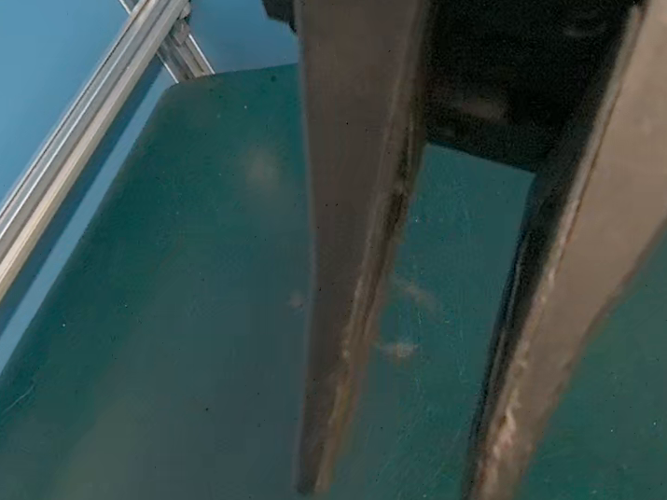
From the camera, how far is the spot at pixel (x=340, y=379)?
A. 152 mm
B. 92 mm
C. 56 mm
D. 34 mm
B. 92 mm

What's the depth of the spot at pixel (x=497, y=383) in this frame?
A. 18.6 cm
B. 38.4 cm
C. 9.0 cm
C. 9.0 cm

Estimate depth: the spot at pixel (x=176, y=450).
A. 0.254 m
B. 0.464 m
B. 0.464 m

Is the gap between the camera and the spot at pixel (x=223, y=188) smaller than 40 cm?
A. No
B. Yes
A. No

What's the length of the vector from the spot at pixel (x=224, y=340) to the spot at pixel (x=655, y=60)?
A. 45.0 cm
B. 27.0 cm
A. 45.0 cm

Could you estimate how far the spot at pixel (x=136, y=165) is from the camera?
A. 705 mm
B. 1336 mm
A. 705 mm

